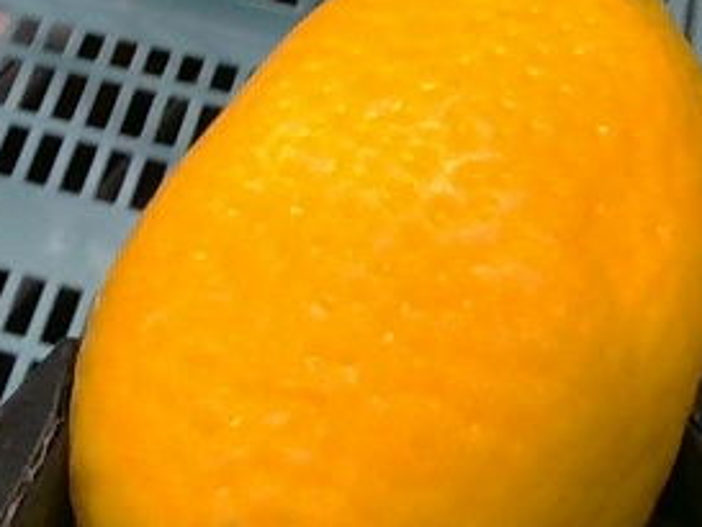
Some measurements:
1. In this picture, how far from the camera is the large yellow lemon at (412, 330)? Use cm.
7.1
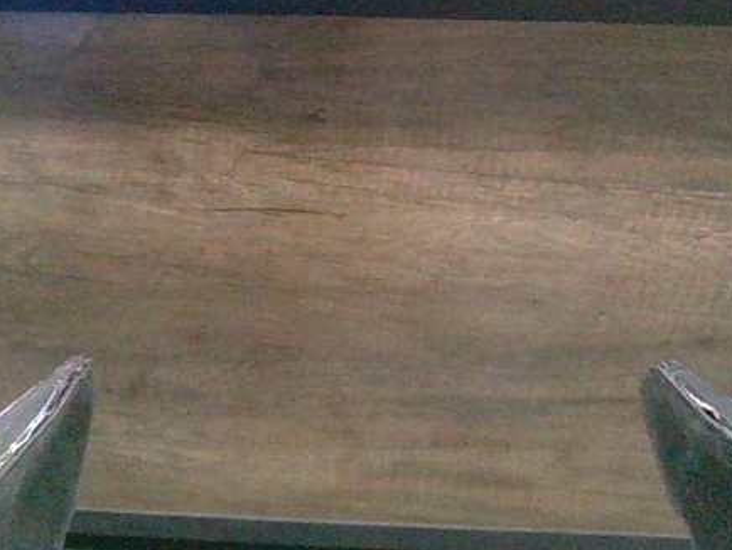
2. In this picture, how far from the camera is point (405, 318)? Use cm.
43.8
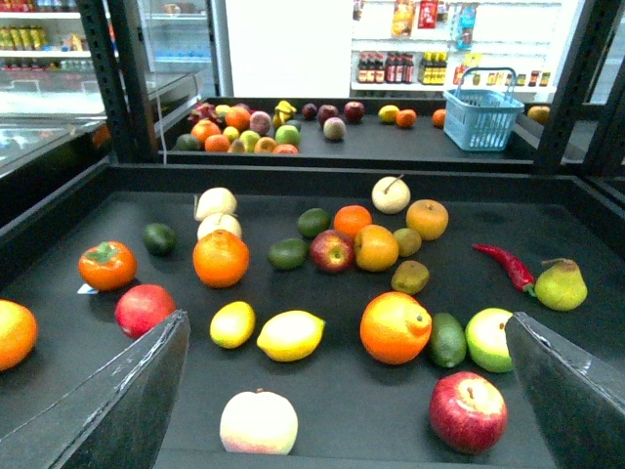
3. In this picture, how far from the camera is point (247, 406)? Use cm.
41.1
